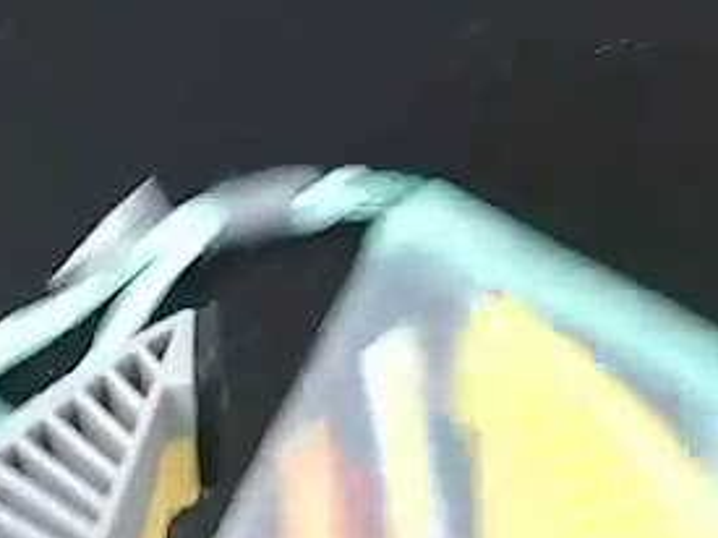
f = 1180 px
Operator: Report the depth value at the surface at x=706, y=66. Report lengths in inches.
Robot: 16.6 inches or so.
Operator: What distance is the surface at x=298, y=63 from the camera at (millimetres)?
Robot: I'd say 417 millimetres.
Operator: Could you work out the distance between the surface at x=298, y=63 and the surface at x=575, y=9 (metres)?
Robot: That's roughly 0.105 metres.
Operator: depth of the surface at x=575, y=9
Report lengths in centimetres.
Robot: I'd say 43.2 centimetres.
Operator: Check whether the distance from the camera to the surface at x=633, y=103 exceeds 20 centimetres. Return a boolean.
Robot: true
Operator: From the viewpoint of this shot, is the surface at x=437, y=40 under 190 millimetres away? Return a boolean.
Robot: false
